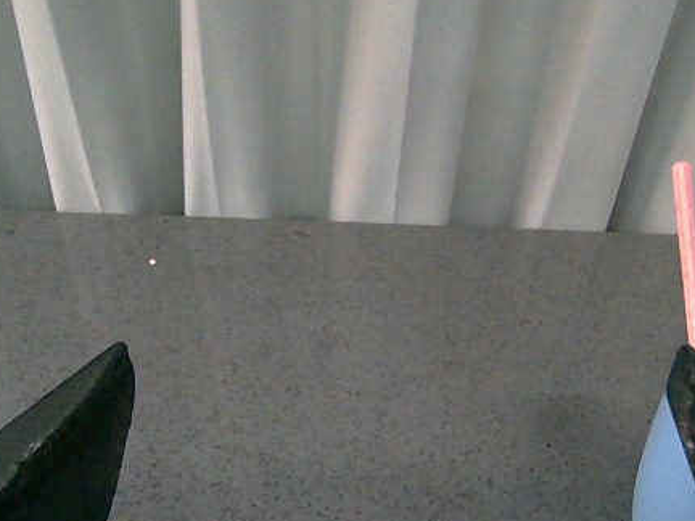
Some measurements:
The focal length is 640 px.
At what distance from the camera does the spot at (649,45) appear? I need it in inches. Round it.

21 inches

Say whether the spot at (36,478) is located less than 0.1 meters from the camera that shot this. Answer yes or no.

yes

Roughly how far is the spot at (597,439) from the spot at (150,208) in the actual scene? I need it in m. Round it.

0.48 meters

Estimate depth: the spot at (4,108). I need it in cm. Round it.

61 centimeters

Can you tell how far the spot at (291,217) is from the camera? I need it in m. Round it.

0.67 meters

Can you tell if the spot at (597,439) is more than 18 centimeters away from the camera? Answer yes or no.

yes

